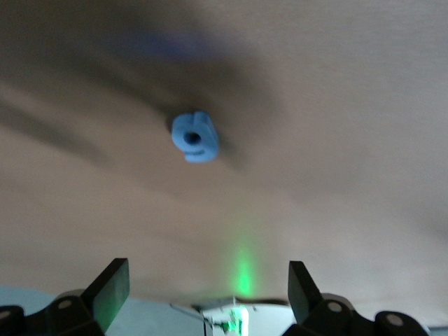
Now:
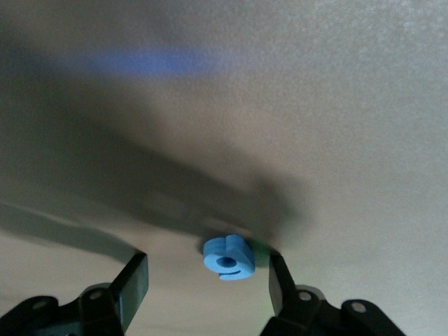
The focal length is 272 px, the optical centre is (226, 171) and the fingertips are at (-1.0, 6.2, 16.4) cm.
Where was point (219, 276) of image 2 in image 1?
[185, 155]
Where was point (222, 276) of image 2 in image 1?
[187, 157]
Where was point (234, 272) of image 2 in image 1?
[198, 152]
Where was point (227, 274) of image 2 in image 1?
[192, 153]
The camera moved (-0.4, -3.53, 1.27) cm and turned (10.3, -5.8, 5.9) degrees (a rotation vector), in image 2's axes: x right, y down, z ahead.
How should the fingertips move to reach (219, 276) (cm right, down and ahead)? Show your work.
Match in image 1: (185, 155)
Lens distortion: small
With the camera's turn undone = (185, 155) rotated by (-10.3, 5.8, -5.9) degrees = (214, 207)
Shift in y = 207 - 276 = -69 px
Pixels from centre = 207 - 171 = 36 px
Depth = (focal length * move down - pixels from centre * move ahead) / shift = (272 * (-3.53) - 36 * 1.27) / (-69) = (-960.16 - 45.72) / (-69) = -1005.88 / (-69) = 14.6 cm
Right of the camera = (x - centre x) * depth / focal length = (219 - 226) * 14.6 / 272 = -0.4 cm
Down from the camera = (y - centre y) * depth / focal length = (276 - 171) * 14.6 / 272 = 5.6 cm
Offset = (right, down, depth) - fingertips = (-0.4, 5.6, 14.6) - (-1.0, 6.2, 16.4) = (0.6, -0.6, -1.8) cm
Would the fingertips close on that exact spot? yes
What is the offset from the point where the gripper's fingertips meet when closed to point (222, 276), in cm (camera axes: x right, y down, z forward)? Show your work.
Match in image 1: (187, 157)
Lens distortion: small
With the camera's turn undone = (187, 157) rotated by (-10.3, 5.8, -5.9) degrees = (216, 209)
Shift in y = 209 - 276 = -67 px
Pixels from centre = 209 - 171 = 38 px
Depth = (focal length * move down - pixels from centre * move ahead) / shift = (272 * (-3.53) - 38 * 1.27) / (-67) = (-960.16 - 48.26) / (-67) = -1008.42 / (-67) = 15.1 cm
Right of the camera = (x - centre x) * depth / focal length = (222 - 226) * 15.1 / 272 = -0.2 cm
Down from the camera = (y - centre y) * depth / focal length = (276 - 171) * 15.1 / 272 = 5.8 cm
Offset = (right, down, depth) - fingertips = (-0.2, 5.8, 15.1) - (-1.0, 6.2, 16.4) = (0.8, -0.4, -1.3) cm
Would the fingertips close on that exact spot? yes
